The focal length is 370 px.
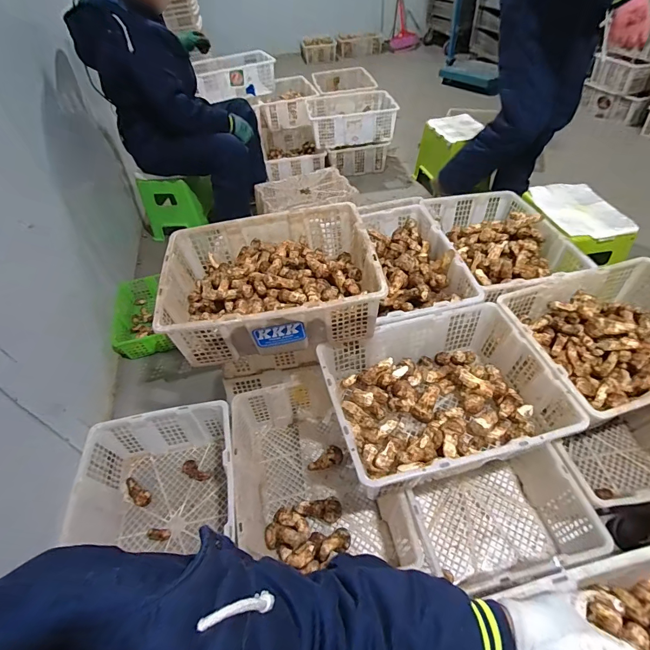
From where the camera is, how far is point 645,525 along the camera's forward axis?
2.748ft

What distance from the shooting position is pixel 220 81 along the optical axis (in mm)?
2412

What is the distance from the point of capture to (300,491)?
0.980m

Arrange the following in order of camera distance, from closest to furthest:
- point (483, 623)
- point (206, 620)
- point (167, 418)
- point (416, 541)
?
point (206, 620)
point (483, 623)
point (416, 541)
point (167, 418)

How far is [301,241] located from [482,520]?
84.7 cm

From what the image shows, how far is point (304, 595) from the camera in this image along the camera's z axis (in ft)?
1.148

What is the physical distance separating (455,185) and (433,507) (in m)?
1.445

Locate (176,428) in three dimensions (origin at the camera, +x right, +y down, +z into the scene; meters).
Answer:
(-0.415, 0.288, 1.036)

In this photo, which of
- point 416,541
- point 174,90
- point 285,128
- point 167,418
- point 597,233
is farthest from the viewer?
point 285,128

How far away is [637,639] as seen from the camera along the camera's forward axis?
0.544m

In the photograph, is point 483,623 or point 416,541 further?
point 416,541

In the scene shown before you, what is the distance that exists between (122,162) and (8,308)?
1.229m

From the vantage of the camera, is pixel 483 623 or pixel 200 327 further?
pixel 200 327

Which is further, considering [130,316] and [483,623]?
[130,316]

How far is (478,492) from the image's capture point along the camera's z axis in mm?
957

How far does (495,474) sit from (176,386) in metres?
1.021

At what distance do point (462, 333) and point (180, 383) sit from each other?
3.064ft

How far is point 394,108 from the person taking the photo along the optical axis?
6.658 ft

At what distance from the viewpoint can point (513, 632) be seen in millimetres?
374

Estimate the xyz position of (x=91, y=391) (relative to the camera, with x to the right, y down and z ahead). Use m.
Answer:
(-0.708, 0.203, 1.125)

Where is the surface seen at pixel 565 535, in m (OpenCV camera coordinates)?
(0.553, 0.484, 0.851)

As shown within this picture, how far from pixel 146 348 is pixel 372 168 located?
64.22 inches

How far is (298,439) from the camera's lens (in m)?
1.082
